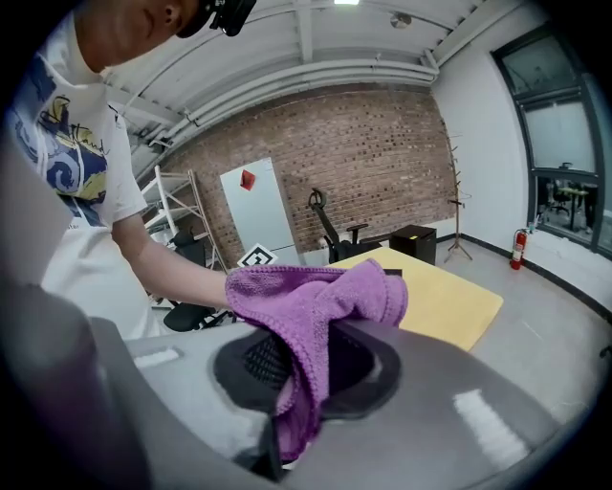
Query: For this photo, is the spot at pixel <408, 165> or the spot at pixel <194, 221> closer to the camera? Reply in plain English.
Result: The spot at pixel <408, 165> is closer.
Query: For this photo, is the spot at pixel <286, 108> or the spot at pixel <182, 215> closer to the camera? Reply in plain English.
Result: The spot at pixel <286, 108> is closer.
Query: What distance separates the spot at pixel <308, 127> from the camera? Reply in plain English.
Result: 1.50 m, roughly.
